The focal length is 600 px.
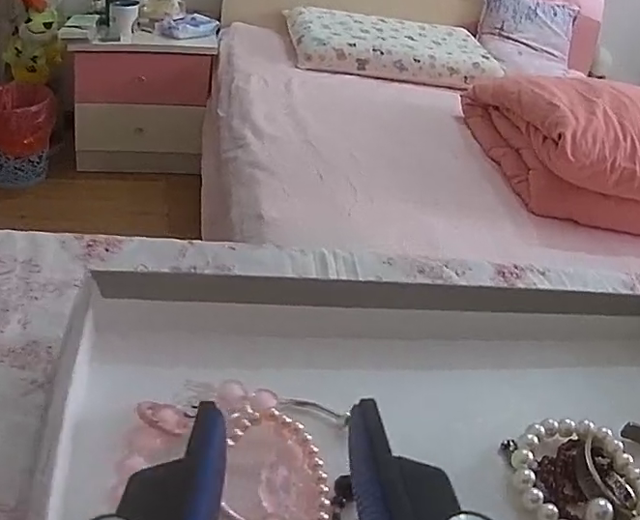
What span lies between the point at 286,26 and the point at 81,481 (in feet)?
6.367

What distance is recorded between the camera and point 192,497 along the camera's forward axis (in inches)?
3.39

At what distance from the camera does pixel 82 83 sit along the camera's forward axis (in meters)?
1.668

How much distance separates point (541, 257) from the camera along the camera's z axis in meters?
1.020

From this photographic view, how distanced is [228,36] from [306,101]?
55.6cm

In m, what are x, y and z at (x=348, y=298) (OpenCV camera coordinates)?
(0.013, 0.018, 0.275)

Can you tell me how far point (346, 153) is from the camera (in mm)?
1207

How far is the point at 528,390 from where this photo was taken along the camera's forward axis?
275 millimetres

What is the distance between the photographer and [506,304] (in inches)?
11.57

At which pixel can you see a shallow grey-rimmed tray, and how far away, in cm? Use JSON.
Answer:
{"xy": [368, 295], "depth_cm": 27.7}

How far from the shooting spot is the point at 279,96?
142.3 cm

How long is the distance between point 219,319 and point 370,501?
17.9 centimetres

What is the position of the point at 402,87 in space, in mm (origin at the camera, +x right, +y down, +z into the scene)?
(237, -489, 1627)

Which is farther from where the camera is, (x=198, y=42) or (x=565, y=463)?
(x=198, y=42)

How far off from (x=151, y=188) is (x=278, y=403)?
5.484 feet

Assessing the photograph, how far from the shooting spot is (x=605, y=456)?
23.0 cm

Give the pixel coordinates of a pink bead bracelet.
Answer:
[267, 496]

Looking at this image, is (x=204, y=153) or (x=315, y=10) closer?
(x=204, y=153)

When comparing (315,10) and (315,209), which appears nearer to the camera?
(315,209)
